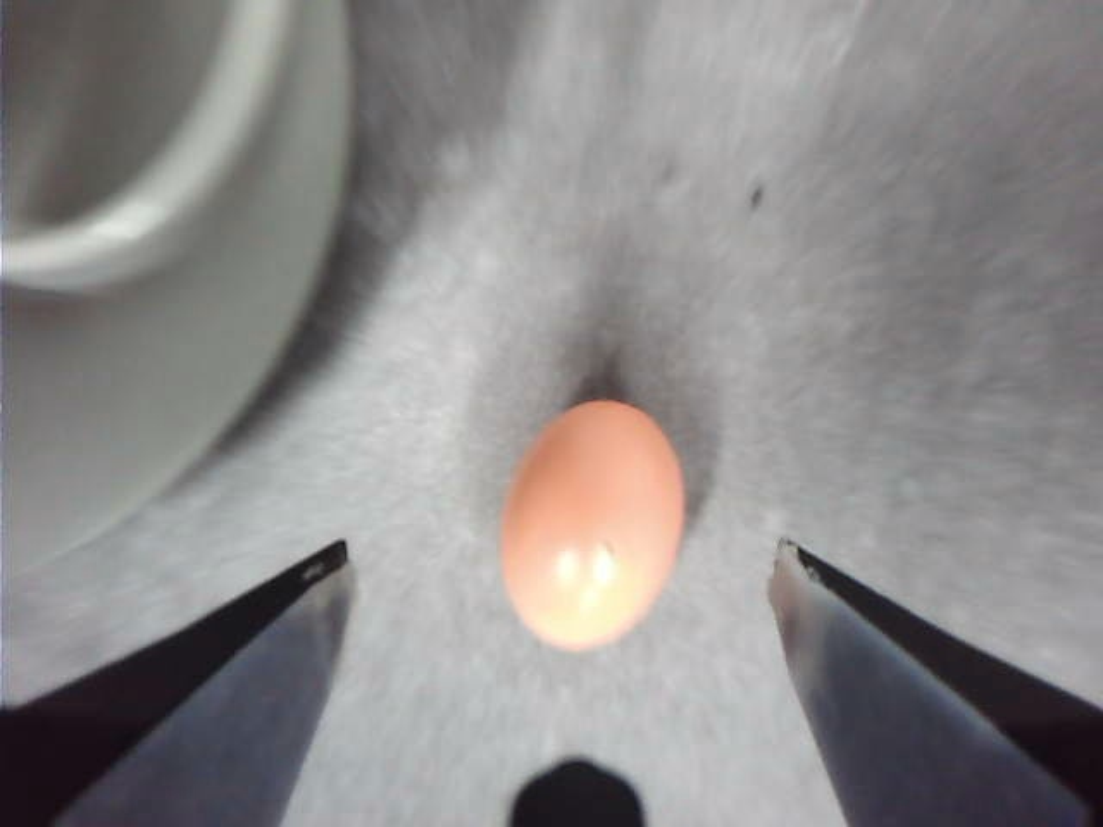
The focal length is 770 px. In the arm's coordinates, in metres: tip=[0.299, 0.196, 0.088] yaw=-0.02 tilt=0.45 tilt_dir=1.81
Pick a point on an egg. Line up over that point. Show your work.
Egg: at (595, 503)
Where the gripper would land: (584, 537)
Offset right in the image ≈ 0.003 m
Offset up in the image ≈ 0.008 m
Image right, in the arm's axes = (cos(yaw), sin(yaw)) = (cos(-0.02), sin(-0.02)) = (1.000, -0.020)
Image up, in the arm's axes = (-sin(yaw), cos(yaw)) = (0.020, 1.000)
Move = offset right * image right + offset up * image up = 0.003 * (1.000, -0.020) + 0.008 * (0.020, 1.000) = (0.003, 0.008) m
Goal = tip + move = (0.299, 0.196) + (0.003, 0.008) = (0.302, 0.204) m
Length of the move = sqrt(0.003^2 + 0.008^2) = 0.009 m
Lined up before the move (within 0.02 m)? 0.009 < 0.02, so yes
